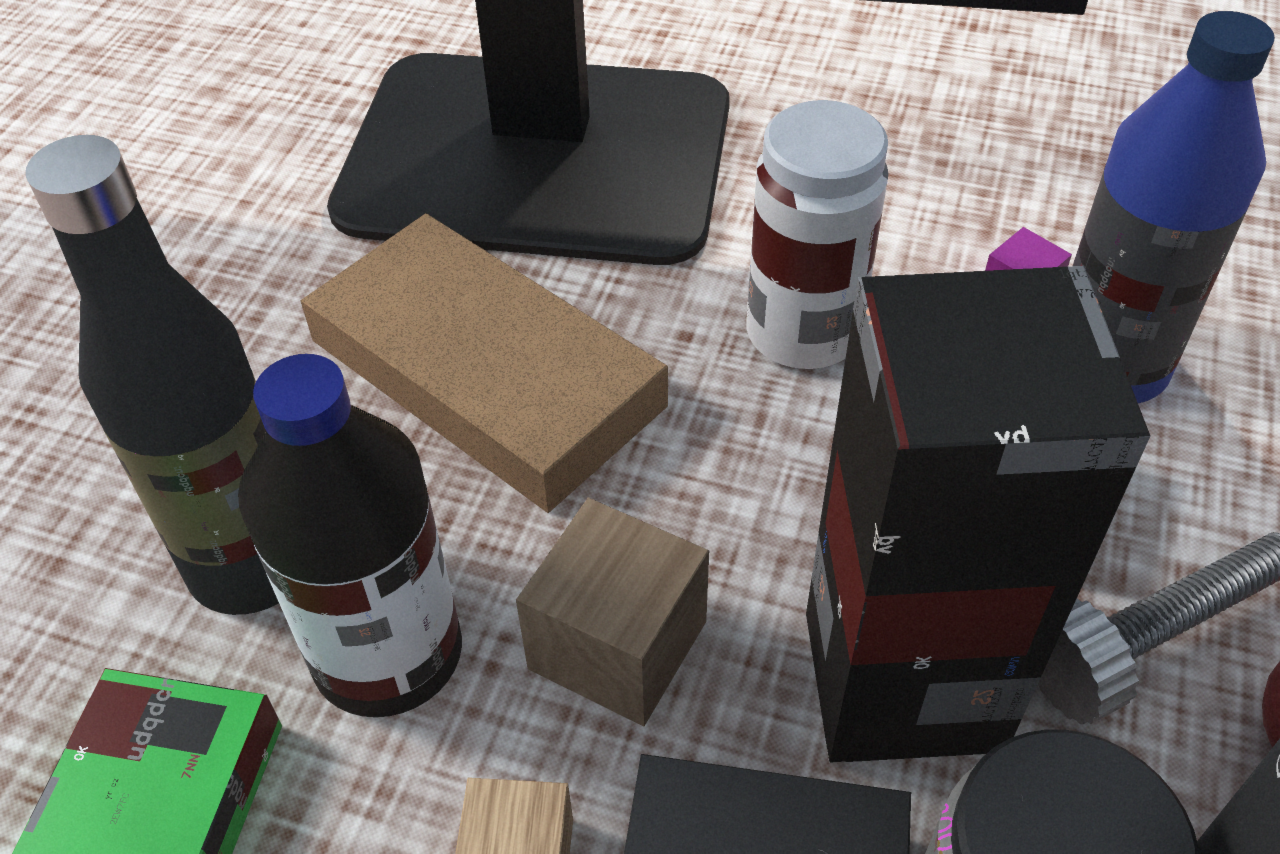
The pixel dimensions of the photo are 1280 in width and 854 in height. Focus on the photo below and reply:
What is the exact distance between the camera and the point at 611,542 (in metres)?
0.534

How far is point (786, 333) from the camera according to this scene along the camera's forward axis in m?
0.646

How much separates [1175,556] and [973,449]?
0.270m

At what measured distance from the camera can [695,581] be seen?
20.85 inches

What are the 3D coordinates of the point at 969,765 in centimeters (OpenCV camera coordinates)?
(13.5, 13.8, 53.0)

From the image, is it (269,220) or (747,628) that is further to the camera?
(269,220)

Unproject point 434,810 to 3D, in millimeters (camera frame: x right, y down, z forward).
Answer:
(-83, 154, 522)

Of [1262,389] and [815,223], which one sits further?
[1262,389]

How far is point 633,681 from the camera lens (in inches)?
20.35

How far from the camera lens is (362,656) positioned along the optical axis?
0.509 meters

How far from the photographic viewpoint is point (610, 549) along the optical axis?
1.744 ft

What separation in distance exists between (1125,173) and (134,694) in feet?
1.542

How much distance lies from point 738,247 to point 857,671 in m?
0.320

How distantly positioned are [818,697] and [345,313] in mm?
302

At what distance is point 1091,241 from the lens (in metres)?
0.602

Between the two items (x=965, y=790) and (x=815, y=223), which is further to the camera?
(x=815, y=223)

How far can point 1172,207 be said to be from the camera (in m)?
0.554
